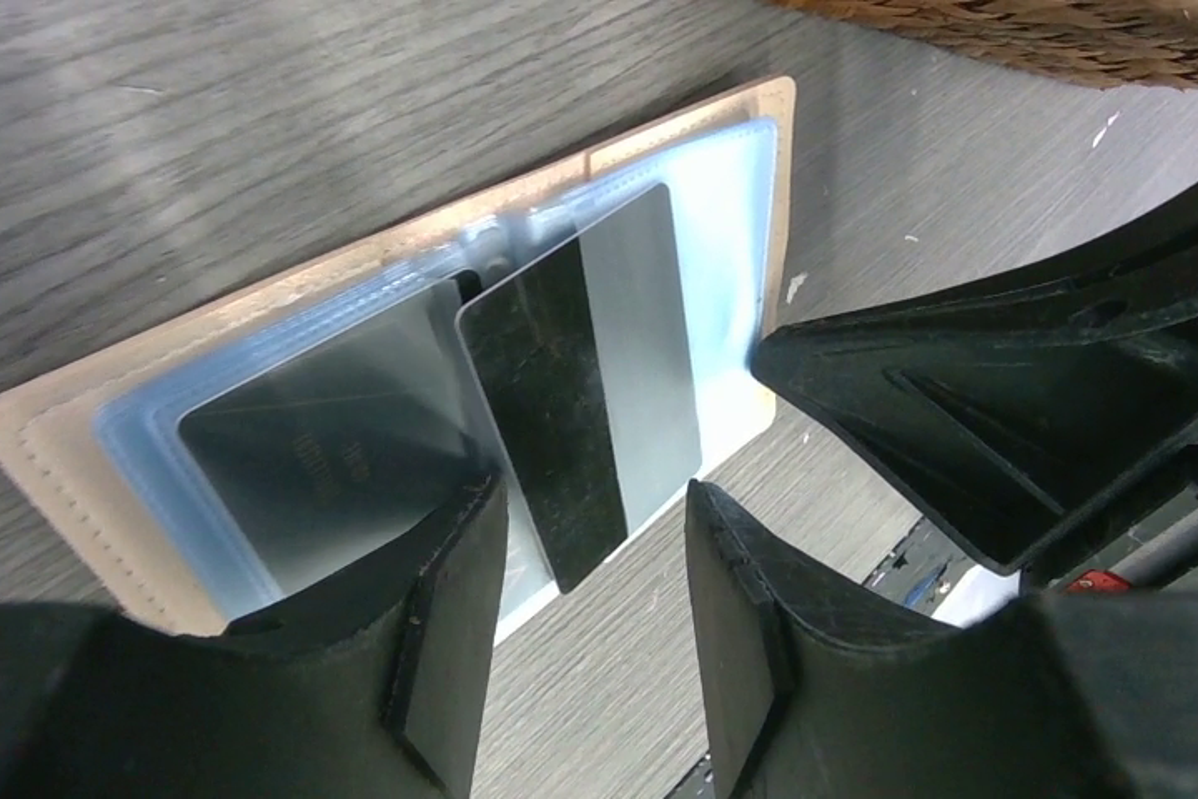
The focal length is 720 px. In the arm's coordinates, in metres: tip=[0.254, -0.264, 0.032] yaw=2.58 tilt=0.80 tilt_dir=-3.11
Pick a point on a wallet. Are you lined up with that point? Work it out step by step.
Wallet: at (64, 451)
Going straight down, the gripper lands at: (556, 468)
Gap right in the picture ≈ -0.080 m
Gap up in the picture ≈ 0.032 m
Picture right, in the arm's axes = (cos(yaw), sin(yaw)) = (cos(2.58), sin(2.58)) = (-0.846, 0.533)
Picture up, in the arm's axes = (-sin(yaw), cos(yaw)) = (-0.533, -0.846)
Move = gap right × picture right + gap up × picture up = -0.080 × (-0.846, 0.533) + 0.032 × (-0.533, -0.846) = (0.051, -0.070) m
Goal = tip + move = (0.254, -0.264) + (0.051, -0.070) = (0.305, -0.334) m
Length of the move = √(0.051² + (-0.070)²) = 0.087 m
Lined up (within 0.02 m)? 0.087 ≥ 0.02, so no
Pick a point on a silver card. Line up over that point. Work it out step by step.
Silver card: at (581, 383)
Going straight down, the gripper lands at: (556, 468)
Gap right in the picture ≈ 0.006 m
Gap up in the picture ≈ 0.018 m
Picture right, in the arm's axes = (cos(yaw), sin(yaw)) = (cos(2.58), sin(2.58)) = (-0.846, 0.533)
Picture up, in the arm's axes = (-sin(yaw), cos(yaw)) = (-0.533, -0.846)
Move = gap right × picture right + gap up × picture up = 0.006 × (-0.846, 0.533) + 0.018 × (-0.533, -0.846) = (-0.015, -0.012) m
Goal = tip + move = (0.254, -0.264) + (-0.015, -0.012) = (0.239, -0.276) m
Length of the move = √((-0.015)² + (-0.012)²) = 0.019 m
Already lined up (within 0.02 m)? 0.019 < 0.02, so yes
